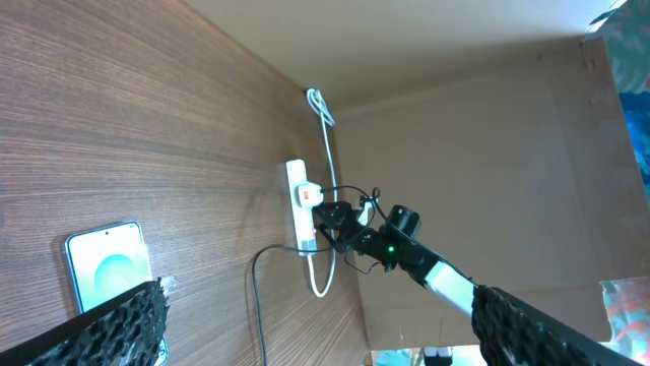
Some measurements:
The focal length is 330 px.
How much do the fingers need to go left or right to get in line with the phone located at column 107, row 249?

7.7 inches left

Give me the depth of the phone located at column 107, row 249.

11.6 inches

